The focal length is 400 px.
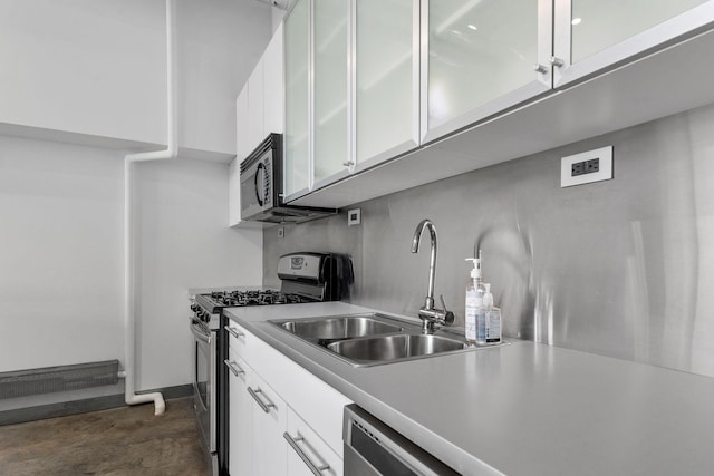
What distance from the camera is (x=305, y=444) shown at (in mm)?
1028

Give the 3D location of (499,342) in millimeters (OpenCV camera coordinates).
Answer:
(410, 302, 1147)

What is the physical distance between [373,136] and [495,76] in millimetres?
528

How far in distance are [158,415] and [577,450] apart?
3110 millimetres

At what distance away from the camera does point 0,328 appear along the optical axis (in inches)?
108

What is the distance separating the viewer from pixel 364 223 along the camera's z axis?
2.07 meters

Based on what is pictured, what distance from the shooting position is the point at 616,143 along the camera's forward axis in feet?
3.25

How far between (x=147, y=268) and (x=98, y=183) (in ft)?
2.43

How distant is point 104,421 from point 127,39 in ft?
8.99

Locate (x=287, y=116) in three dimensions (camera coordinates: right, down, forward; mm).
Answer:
(-368, -642, 2102)

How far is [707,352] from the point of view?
0.81m

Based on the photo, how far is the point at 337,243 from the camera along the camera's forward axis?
233 centimetres

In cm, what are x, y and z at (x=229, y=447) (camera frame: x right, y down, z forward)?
(-63, 103, 195)

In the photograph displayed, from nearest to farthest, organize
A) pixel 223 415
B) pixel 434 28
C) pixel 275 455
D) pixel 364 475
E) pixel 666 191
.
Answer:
pixel 364 475 < pixel 666 191 < pixel 434 28 < pixel 275 455 < pixel 223 415

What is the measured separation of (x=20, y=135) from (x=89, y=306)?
128 cm

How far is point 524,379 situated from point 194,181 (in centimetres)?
319

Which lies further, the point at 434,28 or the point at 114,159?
the point at 114,159

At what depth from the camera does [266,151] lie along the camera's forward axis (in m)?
2.23

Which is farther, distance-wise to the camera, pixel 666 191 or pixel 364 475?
pixel 666 191

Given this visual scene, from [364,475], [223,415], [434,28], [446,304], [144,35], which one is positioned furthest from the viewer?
[144,35]

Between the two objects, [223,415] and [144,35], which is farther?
[144,35]

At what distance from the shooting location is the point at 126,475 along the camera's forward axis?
6.92 feet

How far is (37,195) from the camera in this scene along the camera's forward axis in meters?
2.85
